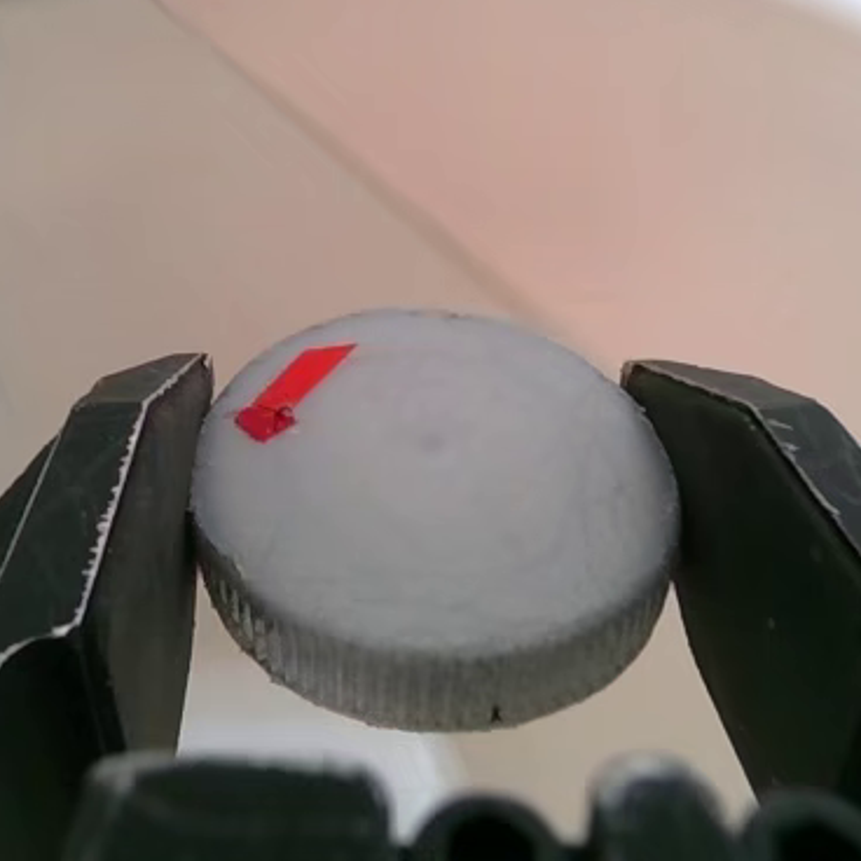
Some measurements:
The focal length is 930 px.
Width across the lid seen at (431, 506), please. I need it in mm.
43 mm
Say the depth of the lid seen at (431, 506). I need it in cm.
8.2 cm
